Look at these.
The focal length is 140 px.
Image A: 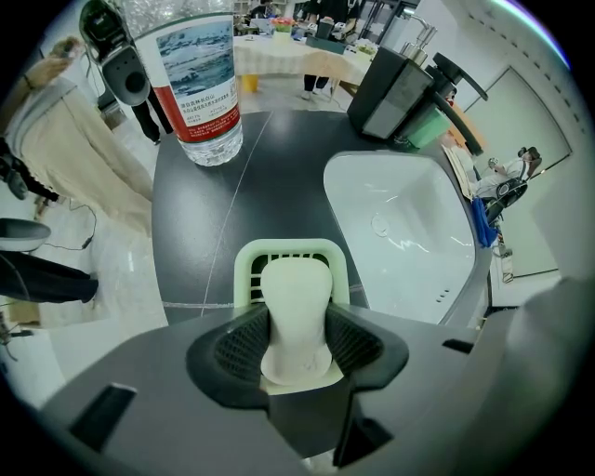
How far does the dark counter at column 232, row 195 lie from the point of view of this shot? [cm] 13.1 cm.
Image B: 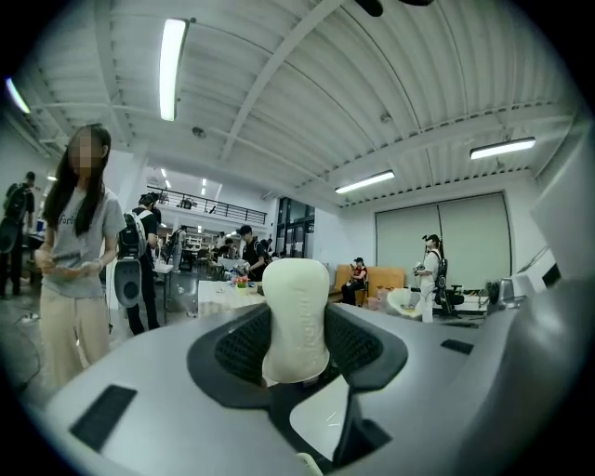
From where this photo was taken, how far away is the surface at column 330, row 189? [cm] 361.4 cm.
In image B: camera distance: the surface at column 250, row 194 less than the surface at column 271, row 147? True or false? False.
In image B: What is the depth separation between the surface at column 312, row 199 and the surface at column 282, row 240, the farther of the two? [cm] 165.1 cm.
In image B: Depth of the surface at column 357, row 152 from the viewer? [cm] 213.8 cm.
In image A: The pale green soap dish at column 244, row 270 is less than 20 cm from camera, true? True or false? True.
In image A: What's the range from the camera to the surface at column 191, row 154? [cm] 11.3 cm.
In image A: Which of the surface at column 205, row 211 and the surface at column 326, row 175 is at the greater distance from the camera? The surface at column 326, row 175.
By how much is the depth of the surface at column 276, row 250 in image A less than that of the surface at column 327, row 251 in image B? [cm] 482.4 cm.
